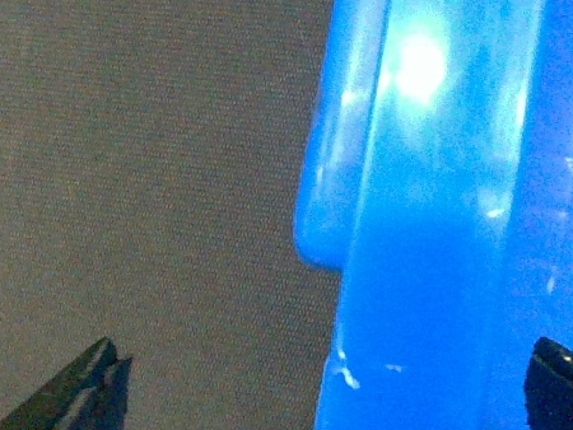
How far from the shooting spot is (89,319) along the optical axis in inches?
8.80

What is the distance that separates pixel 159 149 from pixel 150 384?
4.05 inches

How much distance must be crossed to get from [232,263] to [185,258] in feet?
0.068

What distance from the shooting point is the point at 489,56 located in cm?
6.6

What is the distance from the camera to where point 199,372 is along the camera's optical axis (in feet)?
0.708

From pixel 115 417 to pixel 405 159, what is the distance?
6.7cm

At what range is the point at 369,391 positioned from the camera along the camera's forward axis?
0.067 metres

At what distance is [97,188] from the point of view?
22.7 cm

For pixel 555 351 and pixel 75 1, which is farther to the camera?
pixel 75 1

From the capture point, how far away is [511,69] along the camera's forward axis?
6.6cm

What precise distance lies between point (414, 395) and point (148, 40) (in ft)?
0.678

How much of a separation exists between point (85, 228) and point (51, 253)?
2.0 cm

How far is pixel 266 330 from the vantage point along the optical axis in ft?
0.702

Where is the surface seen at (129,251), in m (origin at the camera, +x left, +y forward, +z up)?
(0.069, 0.224, -0.016)

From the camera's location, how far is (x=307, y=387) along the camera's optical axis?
0.210 metres

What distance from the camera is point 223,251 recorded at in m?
0.219

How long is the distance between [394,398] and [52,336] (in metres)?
0.199

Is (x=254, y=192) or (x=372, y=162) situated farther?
(x=254, y=192)

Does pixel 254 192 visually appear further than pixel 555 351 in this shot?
Yes

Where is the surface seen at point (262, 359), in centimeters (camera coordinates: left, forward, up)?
(1.0, 21.3, -6.1)

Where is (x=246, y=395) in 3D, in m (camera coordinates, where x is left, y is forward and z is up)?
(0.017, 0.213, -0.076)
